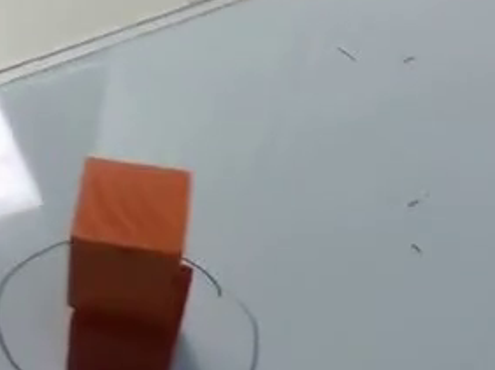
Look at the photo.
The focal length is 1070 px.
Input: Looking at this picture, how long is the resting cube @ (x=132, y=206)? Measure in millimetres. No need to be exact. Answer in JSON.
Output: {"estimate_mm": 68}
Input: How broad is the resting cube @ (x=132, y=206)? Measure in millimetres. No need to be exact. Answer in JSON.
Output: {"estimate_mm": 47}
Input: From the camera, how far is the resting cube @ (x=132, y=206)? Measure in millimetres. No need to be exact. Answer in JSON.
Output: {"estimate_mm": 465}
